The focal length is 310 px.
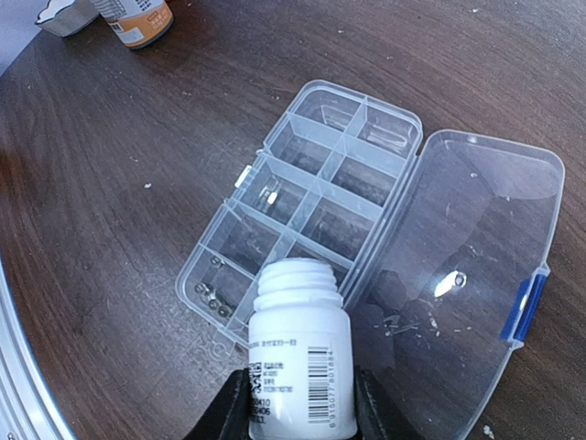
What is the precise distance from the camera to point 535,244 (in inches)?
4.78

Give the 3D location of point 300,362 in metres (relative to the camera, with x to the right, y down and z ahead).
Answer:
(0.001, 0.038, 0.076)

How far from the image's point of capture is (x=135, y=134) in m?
0.188

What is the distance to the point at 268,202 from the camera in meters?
0.149

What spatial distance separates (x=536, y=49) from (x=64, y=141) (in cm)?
38.0

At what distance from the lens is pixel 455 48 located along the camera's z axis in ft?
0.546

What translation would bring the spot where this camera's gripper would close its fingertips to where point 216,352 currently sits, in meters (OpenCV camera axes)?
(-0.040, 0.008, 0.041)

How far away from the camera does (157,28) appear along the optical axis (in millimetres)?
213

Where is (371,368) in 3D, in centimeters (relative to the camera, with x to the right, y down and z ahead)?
(3.2, 6.4, 12.0)

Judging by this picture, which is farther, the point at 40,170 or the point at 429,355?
the point at 40,170

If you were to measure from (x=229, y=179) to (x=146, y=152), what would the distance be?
6.7 cm

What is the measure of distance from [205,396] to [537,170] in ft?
0.675

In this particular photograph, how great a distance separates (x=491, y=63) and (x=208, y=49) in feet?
0.658

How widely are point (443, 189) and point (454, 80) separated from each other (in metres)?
0.075

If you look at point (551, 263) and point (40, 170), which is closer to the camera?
point (551, 263)

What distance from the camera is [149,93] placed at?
0.656 ft

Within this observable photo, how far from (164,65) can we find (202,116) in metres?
0.078

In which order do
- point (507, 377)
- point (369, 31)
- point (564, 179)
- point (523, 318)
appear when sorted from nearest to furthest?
point (523, 318)
point (507, 377)
point (564, 179)
point (369, 31)

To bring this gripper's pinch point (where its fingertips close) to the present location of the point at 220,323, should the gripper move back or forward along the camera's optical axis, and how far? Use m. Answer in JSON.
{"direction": "forward", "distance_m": 0.035}

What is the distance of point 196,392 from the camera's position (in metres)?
0.128

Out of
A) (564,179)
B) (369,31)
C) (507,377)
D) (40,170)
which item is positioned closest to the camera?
(507,377)

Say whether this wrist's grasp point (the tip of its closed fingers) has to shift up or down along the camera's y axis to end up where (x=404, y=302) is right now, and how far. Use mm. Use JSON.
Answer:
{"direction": "up", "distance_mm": 18}

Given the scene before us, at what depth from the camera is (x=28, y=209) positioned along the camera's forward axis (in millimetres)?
192

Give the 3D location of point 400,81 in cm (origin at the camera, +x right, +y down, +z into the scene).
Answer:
(6.1, -8.0, 16.4)

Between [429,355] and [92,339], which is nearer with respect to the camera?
[429,355]

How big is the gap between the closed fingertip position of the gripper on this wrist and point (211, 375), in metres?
0.060

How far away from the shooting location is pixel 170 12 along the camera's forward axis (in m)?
0.223
